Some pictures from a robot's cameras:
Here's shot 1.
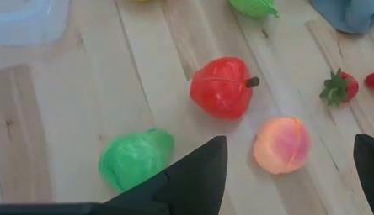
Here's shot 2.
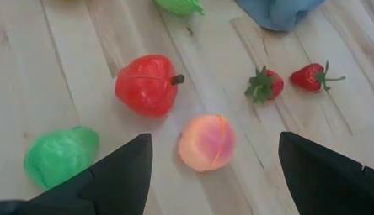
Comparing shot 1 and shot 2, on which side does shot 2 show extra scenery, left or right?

right

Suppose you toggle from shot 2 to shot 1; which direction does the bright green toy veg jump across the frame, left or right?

right

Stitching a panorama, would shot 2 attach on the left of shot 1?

no

